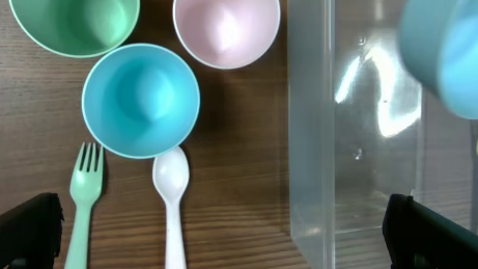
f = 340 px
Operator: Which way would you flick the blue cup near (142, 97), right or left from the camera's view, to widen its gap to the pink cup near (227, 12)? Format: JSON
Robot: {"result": "left"}
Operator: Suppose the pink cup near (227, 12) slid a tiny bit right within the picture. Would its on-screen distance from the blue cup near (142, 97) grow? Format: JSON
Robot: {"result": "yes"}
